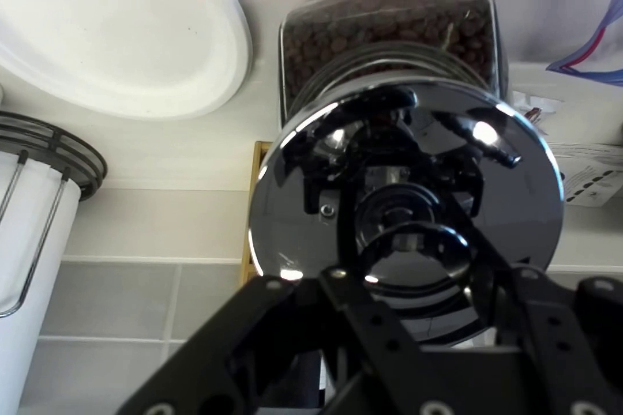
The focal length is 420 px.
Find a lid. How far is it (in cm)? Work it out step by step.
Location: (409, 143)
Endpoints: (276, 141), (551, 257)
Size in pixels = sqrt((551 - 276)^2 + (257 - 141)^2) = 298 px
True size ≈ 13.1 cm
Depth = focal length * true size / size in pixels = 420 * 13.1 / 298 = 18.5 cm
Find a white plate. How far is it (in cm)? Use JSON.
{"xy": [145, 59], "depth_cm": 37.1}
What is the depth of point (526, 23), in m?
0.327
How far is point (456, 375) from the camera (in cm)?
8.8
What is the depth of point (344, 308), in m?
0.100
